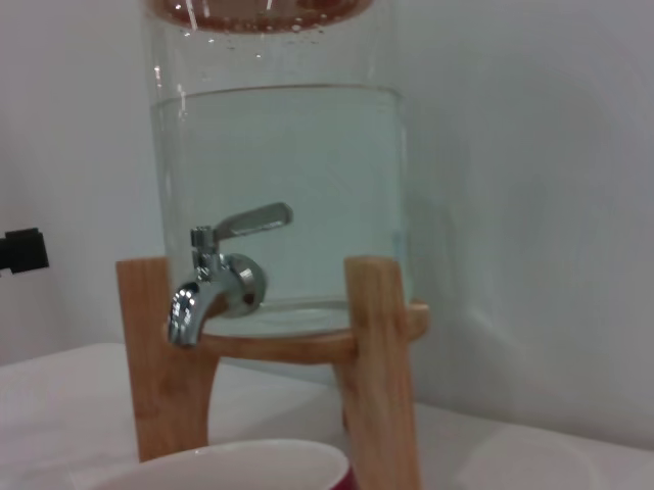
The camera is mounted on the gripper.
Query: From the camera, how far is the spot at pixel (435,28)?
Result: 45.6 centimeters
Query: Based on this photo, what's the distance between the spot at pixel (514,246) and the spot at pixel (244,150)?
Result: 22.0 centimeters
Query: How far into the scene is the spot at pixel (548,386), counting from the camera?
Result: 44.5 centimeters
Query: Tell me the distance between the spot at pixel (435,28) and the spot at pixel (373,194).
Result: 18.4 centimeters
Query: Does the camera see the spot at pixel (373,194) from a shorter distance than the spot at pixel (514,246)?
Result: yep
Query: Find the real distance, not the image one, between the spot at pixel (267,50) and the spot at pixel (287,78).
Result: 1.7 centimeters
